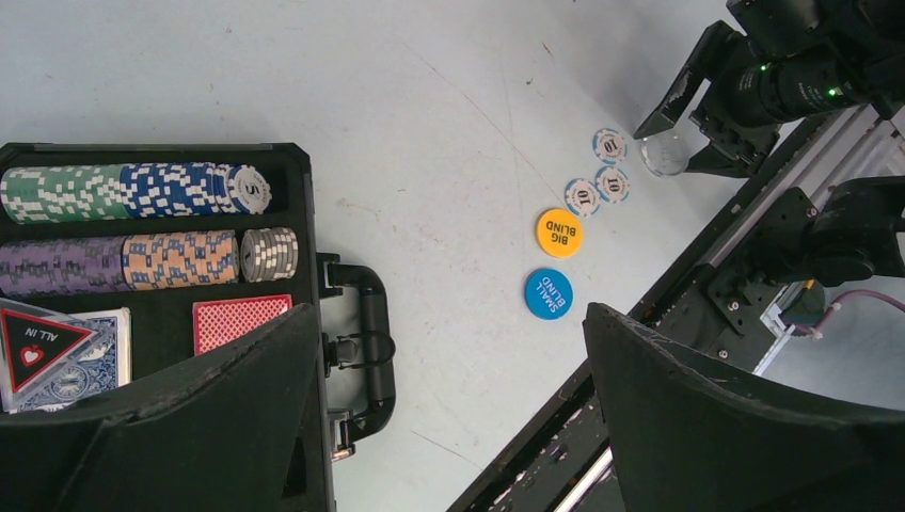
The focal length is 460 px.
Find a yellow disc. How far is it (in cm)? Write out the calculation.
Pixel: (560, 235)
Edges: (559, 209), (559, 257)
Apparent span = 257 − 209 = 48 px
Physical span ≈ 4.9 cm
Depth = focal length × physical span / apparent span = 460 × 4.9 / 48 = 47.0 cm
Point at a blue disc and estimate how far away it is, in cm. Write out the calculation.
Pixel: (548, 287)
Edges: (549, 269), (549, 319)
Apparent span = 319 − 269 = 50 px
Physical span ≈ 4.9 cm
Depth = focal length × physical span / apparent span = 460 × 4.9 / 50 = 45.1 cm
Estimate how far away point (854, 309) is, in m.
0.550
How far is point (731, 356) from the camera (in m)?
0.492
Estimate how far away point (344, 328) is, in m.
0.391
